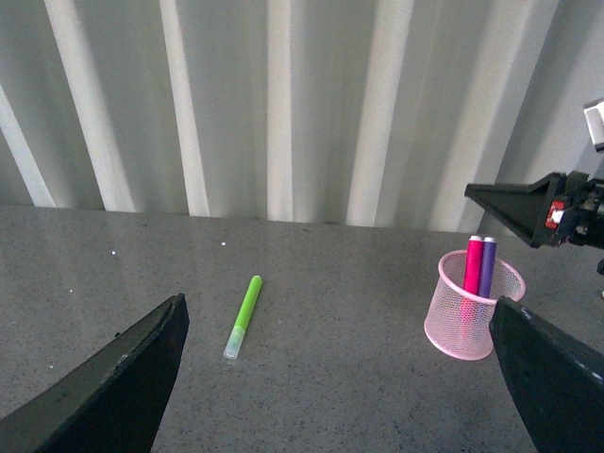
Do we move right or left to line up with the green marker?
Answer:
Left
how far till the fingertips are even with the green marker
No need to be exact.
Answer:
~24 centimeters
